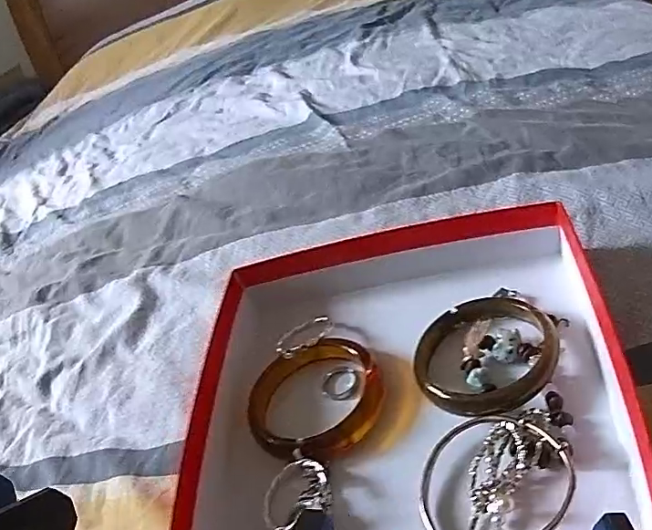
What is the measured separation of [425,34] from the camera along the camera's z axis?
837 mm

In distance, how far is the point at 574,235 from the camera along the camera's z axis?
27.6 cm

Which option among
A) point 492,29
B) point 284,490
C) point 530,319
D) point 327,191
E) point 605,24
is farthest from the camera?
point 492,29

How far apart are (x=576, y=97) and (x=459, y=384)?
37.6cm

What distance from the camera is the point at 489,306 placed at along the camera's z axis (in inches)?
11.58

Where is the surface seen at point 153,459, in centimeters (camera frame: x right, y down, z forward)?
(-10.5, 10.6, 30.5)

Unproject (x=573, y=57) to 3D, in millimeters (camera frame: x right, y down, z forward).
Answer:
(282, -267, 612)

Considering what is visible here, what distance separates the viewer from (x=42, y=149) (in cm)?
116.5

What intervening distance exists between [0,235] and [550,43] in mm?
832

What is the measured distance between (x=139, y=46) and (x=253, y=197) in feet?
3.819

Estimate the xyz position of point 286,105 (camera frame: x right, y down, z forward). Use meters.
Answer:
(-0.058, -0.208, 0.715)

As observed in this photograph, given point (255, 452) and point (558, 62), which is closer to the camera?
point (255, 452)

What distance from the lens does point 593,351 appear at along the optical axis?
0.256 metres

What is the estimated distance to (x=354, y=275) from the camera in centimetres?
34.6

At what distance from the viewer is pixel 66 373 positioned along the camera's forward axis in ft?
1.346

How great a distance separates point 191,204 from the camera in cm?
55.7

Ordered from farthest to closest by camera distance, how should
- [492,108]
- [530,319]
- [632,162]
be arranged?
[492,108] → [632,162] → [530,319]

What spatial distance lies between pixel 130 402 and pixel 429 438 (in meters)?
0.206

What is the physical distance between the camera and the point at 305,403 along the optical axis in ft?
0.977

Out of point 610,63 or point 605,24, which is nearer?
point 610,63

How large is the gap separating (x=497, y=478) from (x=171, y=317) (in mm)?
271

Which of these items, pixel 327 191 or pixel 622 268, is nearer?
pixel 622 268

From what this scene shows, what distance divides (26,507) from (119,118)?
101.6cm
